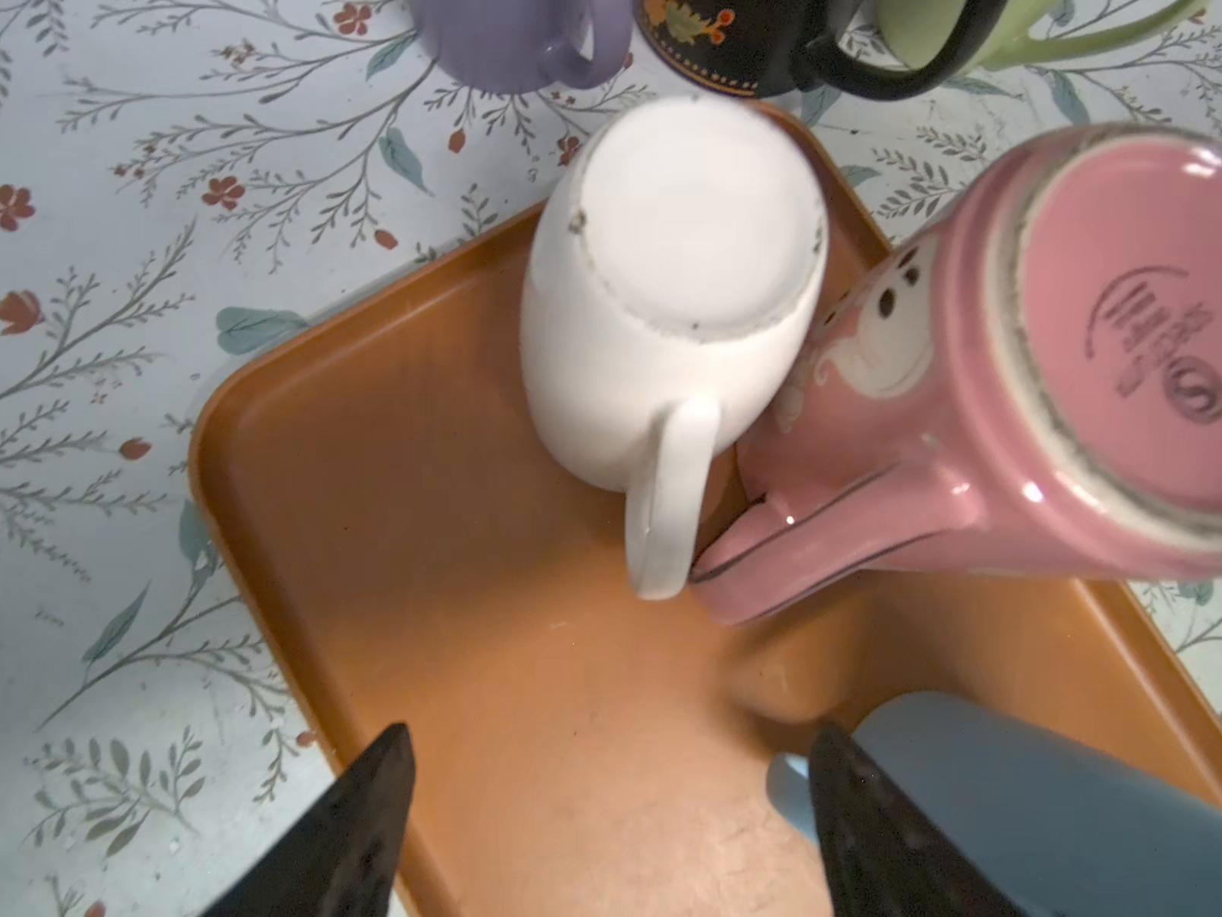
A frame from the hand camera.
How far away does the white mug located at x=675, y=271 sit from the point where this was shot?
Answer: That's 0.101m.
